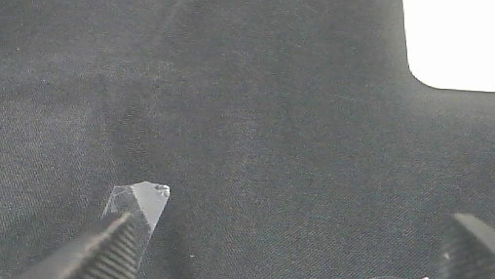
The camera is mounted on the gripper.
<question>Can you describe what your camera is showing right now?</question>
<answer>My gripper's two ridged fingers are over a dark fabric surface, with a small clear, shiny piece near the left finger and part of a white object at the upper right.</answer>
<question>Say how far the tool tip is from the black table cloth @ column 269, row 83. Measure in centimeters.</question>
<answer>38.5</answer>
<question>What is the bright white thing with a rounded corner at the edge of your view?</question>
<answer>It looks like a flat, plain white object that is only partly in view, so I can't tell exactly what it is.</answer>
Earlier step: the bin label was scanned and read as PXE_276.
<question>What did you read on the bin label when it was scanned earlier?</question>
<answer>It read PXE_276.</answer>
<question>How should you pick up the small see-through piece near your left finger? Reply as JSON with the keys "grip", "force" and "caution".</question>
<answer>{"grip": "pinch it by its edges between both fingertips", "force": "light", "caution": "it looks thin and transparent, so close slowly and check it is held before lifting"}</answer>
